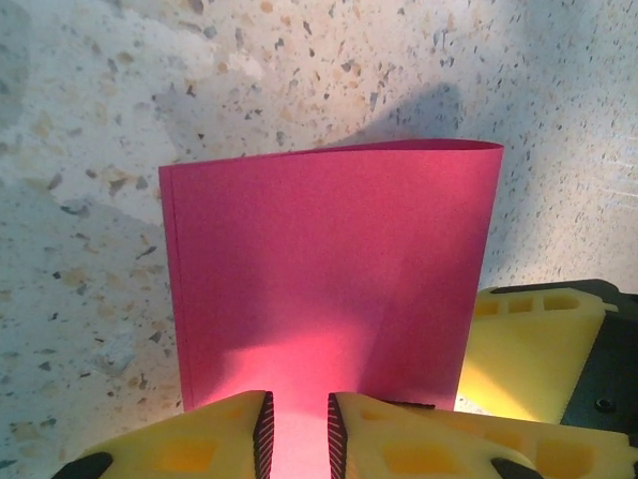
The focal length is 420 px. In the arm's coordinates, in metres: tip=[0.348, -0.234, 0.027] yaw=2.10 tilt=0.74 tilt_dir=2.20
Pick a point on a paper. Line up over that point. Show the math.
Paper: pixel (324, 267)
Spot straight below the gripper: (263, 379)
Gap right in the picture ≈ 0.017 m
Gap up in the picture ≈ 0.026 m
Picture right, in the arm's axes = (cos(yaw), sin(yaw)) = (cos(2.10), sin(2.10)) = (-0.505, 0.863)
Picture up, in the arm's axes = (-sin(yaw), cos(yaw)) = (-0.863, -0.505)
Move = gap right × picture right + gap up × picture up = 0.017 × (-0.505, 0.863) + 0.026 × (-0.863, -0.505) = (-0.031, 0.002) m
Goal = tip + move = (0.348, -0.234) + (-0.031, 0.002) = (0.317, -0.232) m
Length of the move = √((-0.031)² + 0.002²) = 0.031 m
Lined up before the move (within 0.02 m)? 0.031 ≥ 0.02, so no
